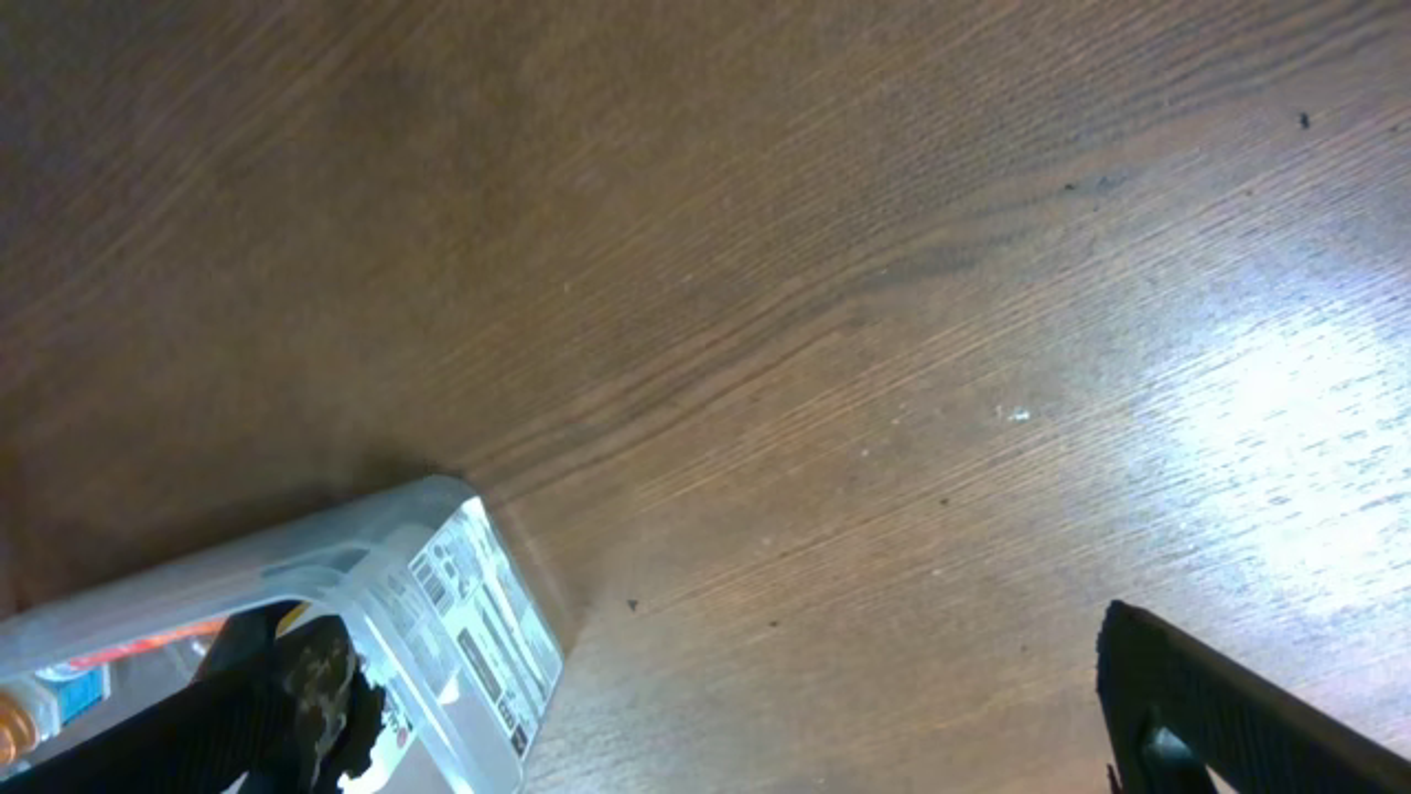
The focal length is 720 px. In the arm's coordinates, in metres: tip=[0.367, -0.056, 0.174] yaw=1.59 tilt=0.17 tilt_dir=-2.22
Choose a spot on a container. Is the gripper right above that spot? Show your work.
Container: at (393, 561)
Going straight down, the gripper lands at: (768, 333)
Error right in the image ≈ -0.119 m
Error up in the image ≈ -0.065 m
Image right, in the arm's axes = (cos(yaw), sin(yaw)) = (cos(1.59), sin(1.59)) = (-0.019, 1.000)
Image up, in the arm's axes = (-sin(yaw), cos(yaw)) = (-1.000, -0.019)
Move = error right · image right + error up · image up = -0.119 · (-0.019, 1.000) + (-0.065) · (-1.000, -0.019) = (0.067, -0.118) m
Target = tip + move = (0.367, -0.056) + (0.067, -0.118) = (0.434, -0.174) m
Distance to move = √(0.067² + (-0.118)²) = 0.136 m
Lined up (within 0.02 m)? 0.136 ≥ 0.02, so no
